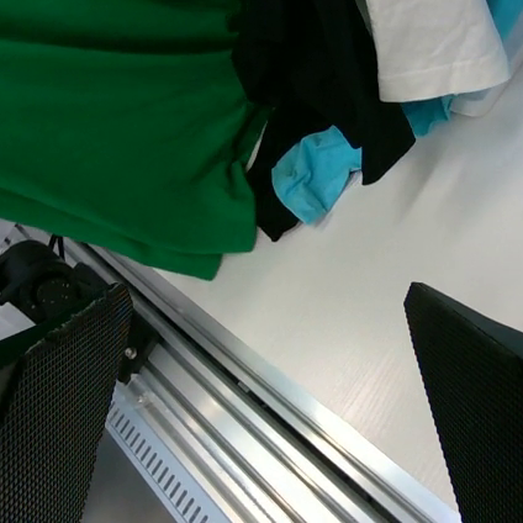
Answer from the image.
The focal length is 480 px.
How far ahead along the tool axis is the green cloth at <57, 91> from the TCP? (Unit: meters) 0.282 meters
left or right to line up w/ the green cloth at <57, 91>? left
